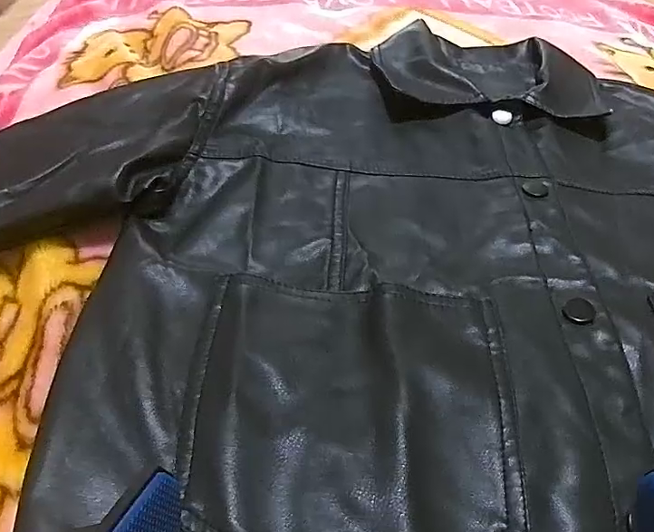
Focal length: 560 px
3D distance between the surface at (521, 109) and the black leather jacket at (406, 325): 25.4cm
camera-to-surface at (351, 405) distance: 20.9cm
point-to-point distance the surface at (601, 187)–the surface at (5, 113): 50.5cm
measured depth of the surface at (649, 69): 52.9cm
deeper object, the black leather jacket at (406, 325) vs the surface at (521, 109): the surface at (521, 109)
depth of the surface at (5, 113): 44.5cm
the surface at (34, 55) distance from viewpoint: 53.1cm
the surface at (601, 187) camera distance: 34.8cm
